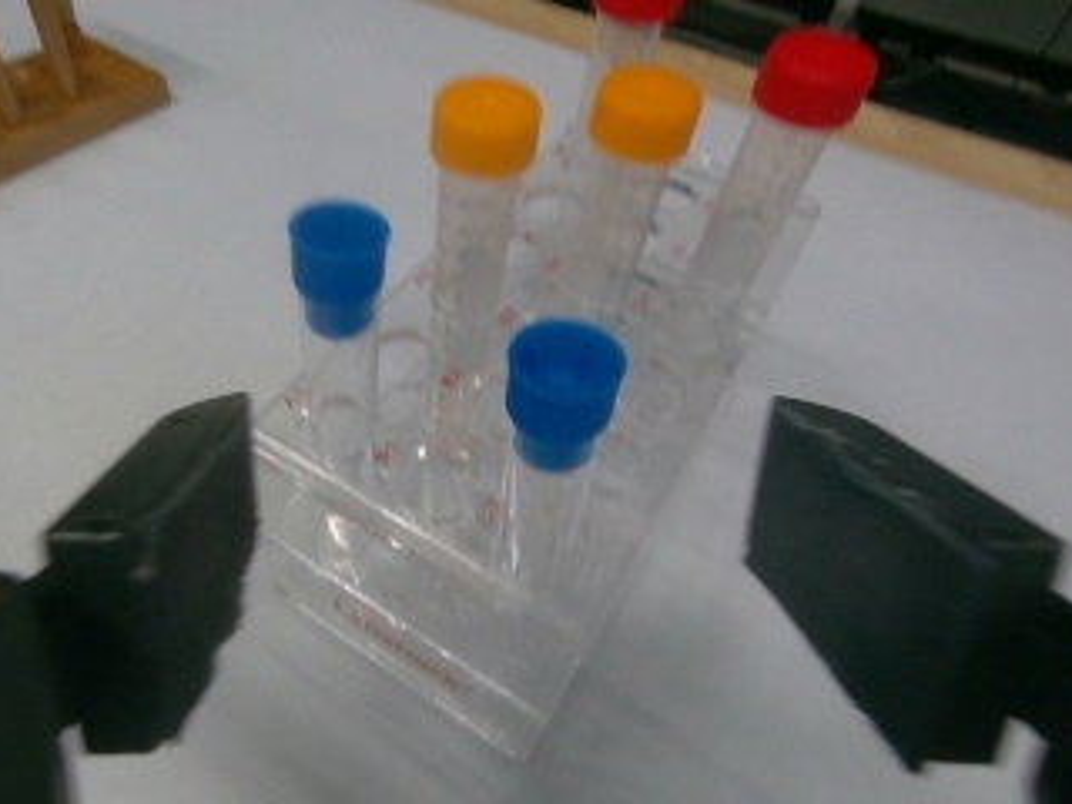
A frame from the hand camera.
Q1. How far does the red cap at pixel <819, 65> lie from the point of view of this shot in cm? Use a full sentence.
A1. The z-distance from the camera to the red cap at pixel <819, 65> is 14 cm.

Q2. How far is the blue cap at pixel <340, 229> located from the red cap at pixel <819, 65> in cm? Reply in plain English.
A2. Straight-line distance, the blue cap at pixel <340, 229> to the red cap at pixel <819, 65>: 10 cm.

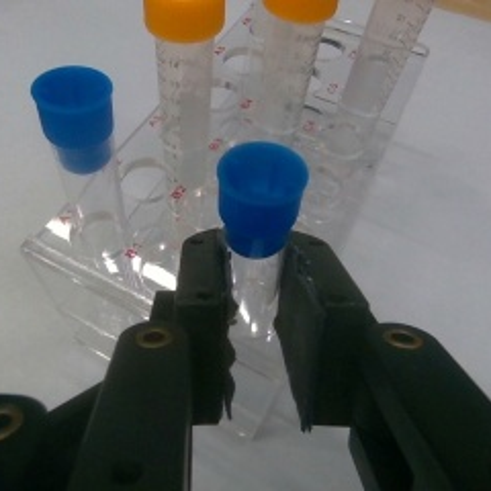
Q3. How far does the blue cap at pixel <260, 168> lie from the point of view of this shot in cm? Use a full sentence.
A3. The z-distance from the camera to the blue cap at pixel <260, 168> is 7 cm.

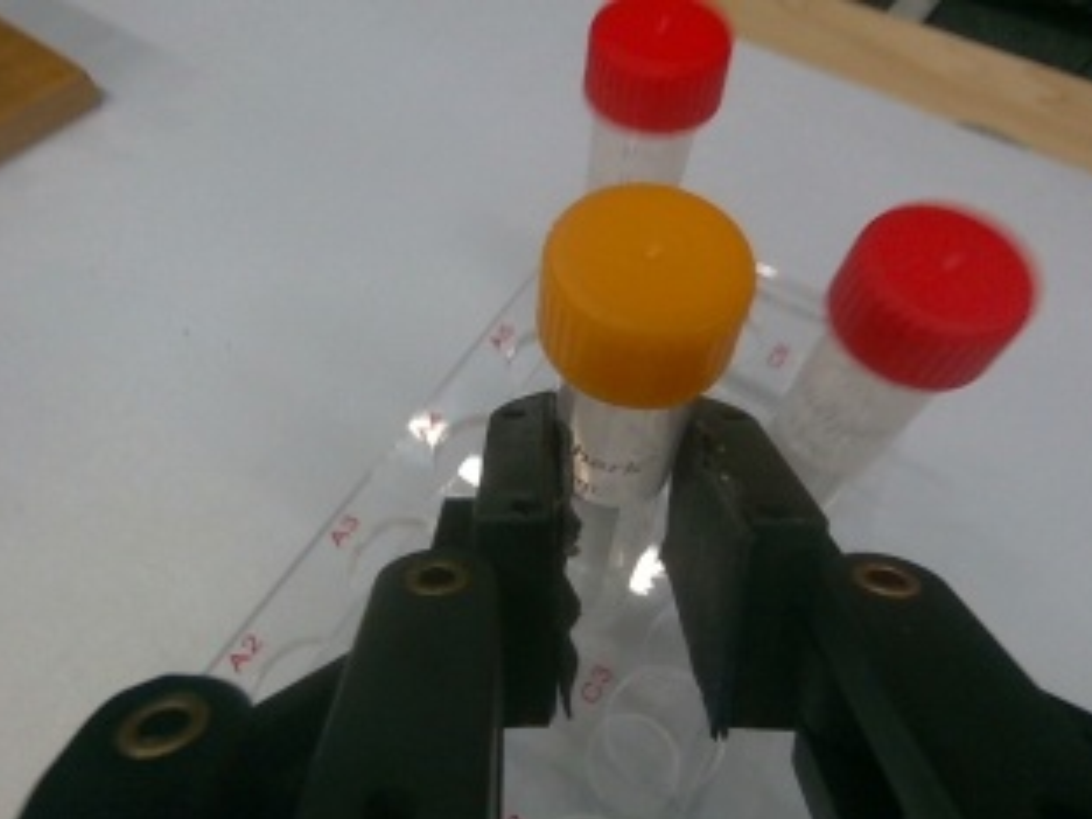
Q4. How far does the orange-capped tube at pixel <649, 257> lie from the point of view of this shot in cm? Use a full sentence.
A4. The z-distance from the camera to the orange-capped tube at pixel <649, 257> is 6 cm.

